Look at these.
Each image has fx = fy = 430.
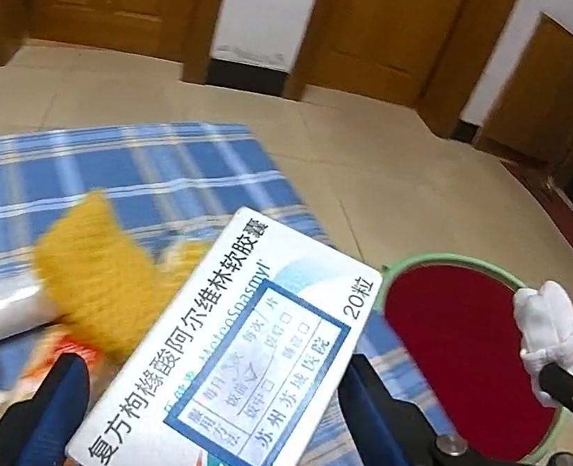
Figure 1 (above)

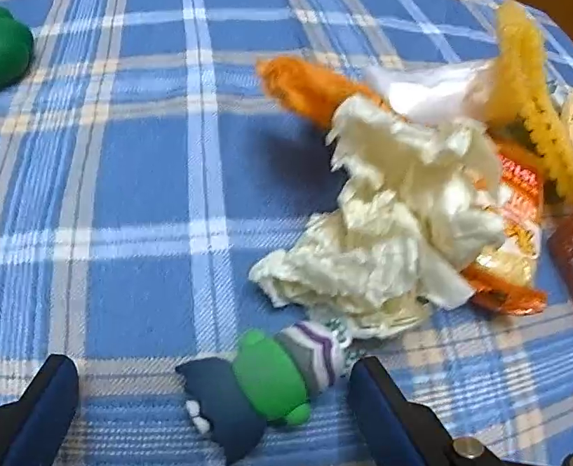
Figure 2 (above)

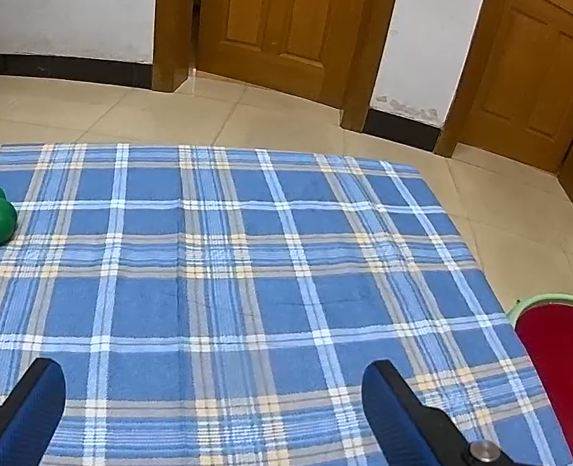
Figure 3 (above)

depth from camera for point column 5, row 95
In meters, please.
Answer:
1.69 m
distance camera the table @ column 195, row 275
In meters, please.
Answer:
0.32 m
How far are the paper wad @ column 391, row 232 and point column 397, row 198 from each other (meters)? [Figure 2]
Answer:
0.01 m
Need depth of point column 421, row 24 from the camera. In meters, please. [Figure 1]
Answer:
2.01 m
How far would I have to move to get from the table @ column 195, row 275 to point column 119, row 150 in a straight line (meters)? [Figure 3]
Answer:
0.20 m
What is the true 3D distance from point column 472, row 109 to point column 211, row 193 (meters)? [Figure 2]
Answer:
0.12 m
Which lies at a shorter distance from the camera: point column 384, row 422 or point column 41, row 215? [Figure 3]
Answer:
Point column 384, row 422
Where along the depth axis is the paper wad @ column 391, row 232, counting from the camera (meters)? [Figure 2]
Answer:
0.11 m
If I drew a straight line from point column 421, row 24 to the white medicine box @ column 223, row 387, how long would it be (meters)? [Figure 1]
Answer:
2.35 m
